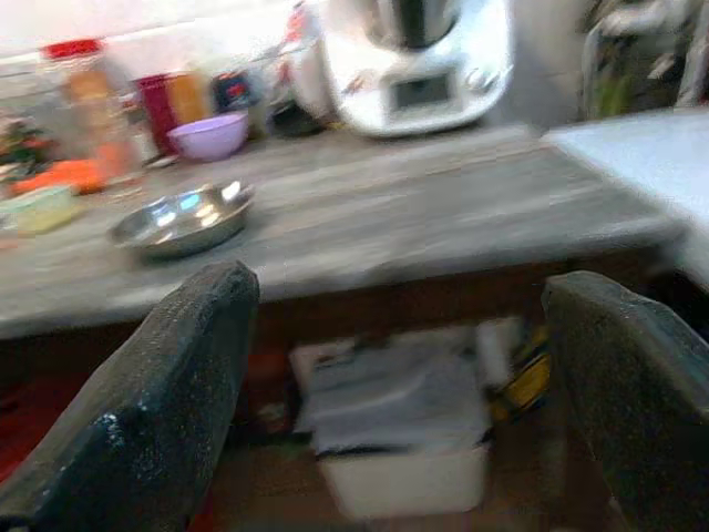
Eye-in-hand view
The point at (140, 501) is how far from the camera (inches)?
2.3 in
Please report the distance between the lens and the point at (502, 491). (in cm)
91.8 cm
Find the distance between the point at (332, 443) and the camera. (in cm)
81.7 cm
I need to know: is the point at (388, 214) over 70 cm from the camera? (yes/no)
no
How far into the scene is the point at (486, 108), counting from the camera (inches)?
26.2 in
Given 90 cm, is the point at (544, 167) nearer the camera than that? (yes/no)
yes
